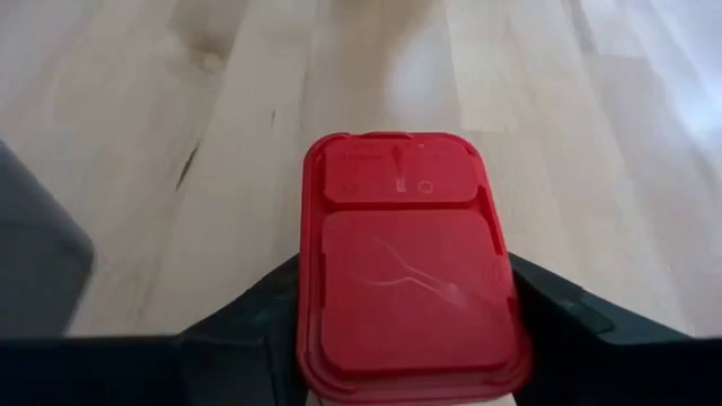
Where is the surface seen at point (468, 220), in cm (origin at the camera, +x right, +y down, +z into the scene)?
(2.4, 0.4, 8.1)

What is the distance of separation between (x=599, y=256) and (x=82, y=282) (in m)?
0.235

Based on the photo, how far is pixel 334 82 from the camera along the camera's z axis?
0.739 feet

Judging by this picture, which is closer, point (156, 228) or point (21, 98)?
point (156, 228)

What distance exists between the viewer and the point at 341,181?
8.6 cm

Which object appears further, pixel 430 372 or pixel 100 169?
pixel 100 169

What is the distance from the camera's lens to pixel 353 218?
8.1 centimetres

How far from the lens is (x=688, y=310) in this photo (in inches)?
6.58

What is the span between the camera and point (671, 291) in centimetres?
17.1

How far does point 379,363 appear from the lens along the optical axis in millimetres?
65

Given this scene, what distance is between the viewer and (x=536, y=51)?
257mm

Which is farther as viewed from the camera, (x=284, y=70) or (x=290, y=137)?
(x=284, y=70)

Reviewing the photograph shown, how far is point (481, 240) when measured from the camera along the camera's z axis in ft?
0.260

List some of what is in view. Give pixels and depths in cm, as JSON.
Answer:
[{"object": "red cap", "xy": [328, 283], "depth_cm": 7.3}]

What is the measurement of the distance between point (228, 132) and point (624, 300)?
213mm

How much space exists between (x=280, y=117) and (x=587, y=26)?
245 millimetres

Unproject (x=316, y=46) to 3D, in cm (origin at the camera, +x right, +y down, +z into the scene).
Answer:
(-2.9, -10.2, 24.1)
